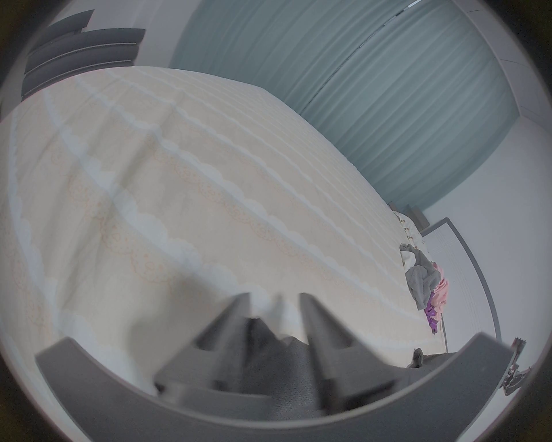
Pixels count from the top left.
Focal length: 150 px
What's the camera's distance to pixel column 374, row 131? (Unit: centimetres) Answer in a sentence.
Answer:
The camera sees pixel column 374, row 131 at a depth of 102.8 cm.
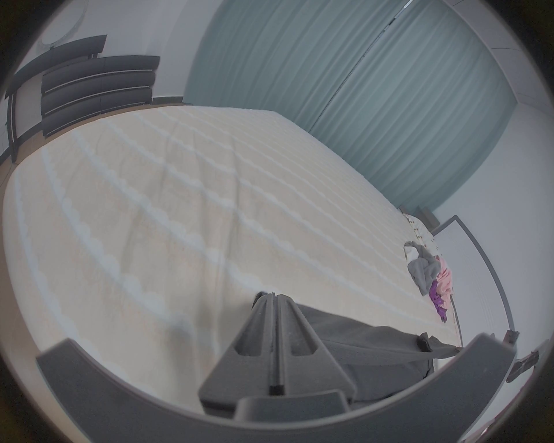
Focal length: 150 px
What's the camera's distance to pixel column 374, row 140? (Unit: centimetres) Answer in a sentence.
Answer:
The camera sees pixel column 374, row 140 at a depth of 114.5 cm.
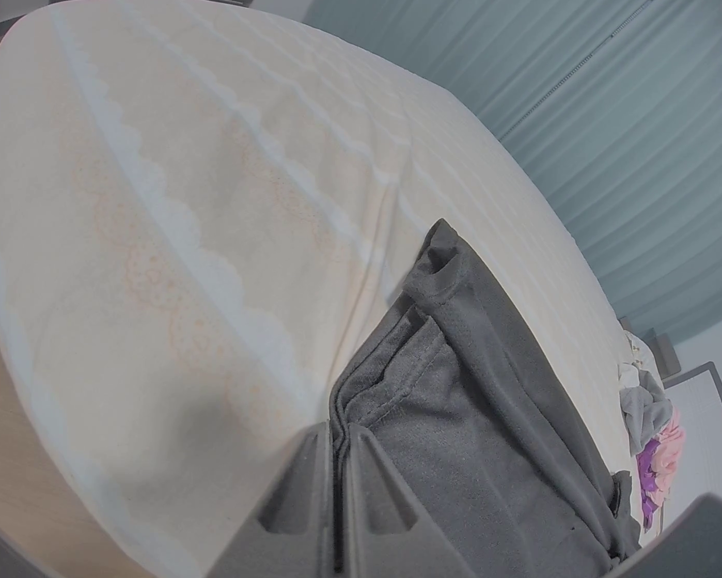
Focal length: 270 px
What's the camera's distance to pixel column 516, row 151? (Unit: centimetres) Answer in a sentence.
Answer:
The camera sees pixel column 516, row 151 at a depth of 125.2 cm.
